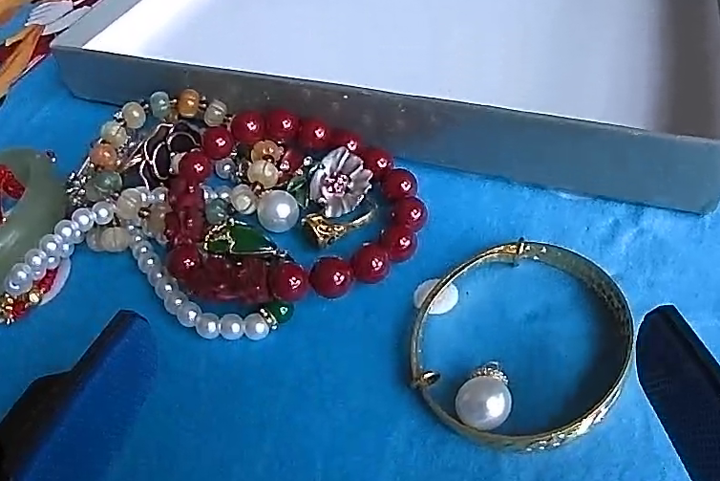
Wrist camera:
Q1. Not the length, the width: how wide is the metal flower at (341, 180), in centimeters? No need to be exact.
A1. 2 centimeters.

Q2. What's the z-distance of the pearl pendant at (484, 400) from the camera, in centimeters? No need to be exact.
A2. 13 centimeters.

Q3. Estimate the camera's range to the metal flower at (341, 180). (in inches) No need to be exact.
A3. 7 inches.

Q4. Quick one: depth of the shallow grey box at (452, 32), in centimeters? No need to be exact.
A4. 26 centimeters.

